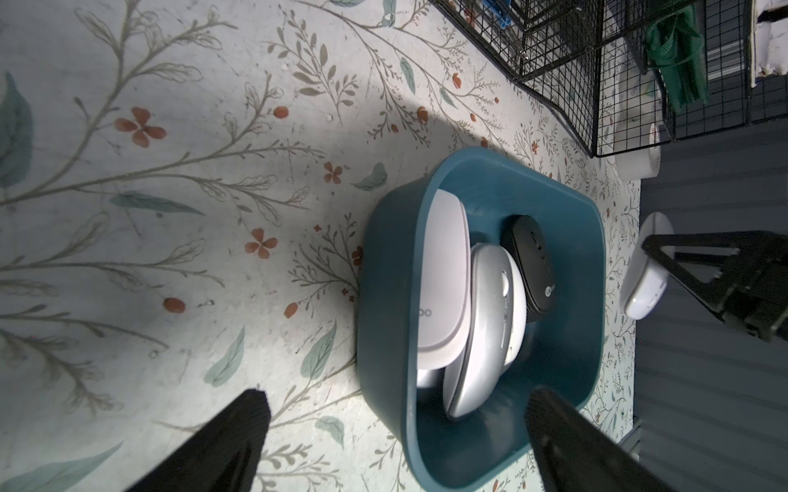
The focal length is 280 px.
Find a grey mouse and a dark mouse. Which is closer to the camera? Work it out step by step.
Grey mouse: pixel (472, 374), depth ≈ 16.5 cm
Dark mouse: pixel (521, 238), depth ≈ 25.5 cm
Depths: 16.5 < 25.5
Closer to the camera: grey mouse
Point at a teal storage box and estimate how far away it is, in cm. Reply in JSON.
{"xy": [458, 455], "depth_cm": 15.5}
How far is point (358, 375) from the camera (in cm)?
16.0
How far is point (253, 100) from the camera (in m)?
0.14
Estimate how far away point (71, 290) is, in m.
0.10
